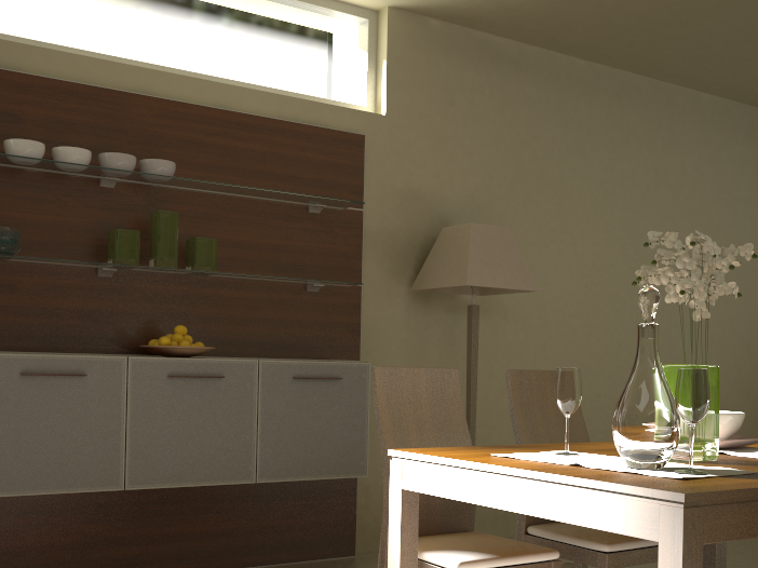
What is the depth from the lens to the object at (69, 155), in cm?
413.3
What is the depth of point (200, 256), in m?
4.405
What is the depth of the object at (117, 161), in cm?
422.9
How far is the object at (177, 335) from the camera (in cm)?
433.8
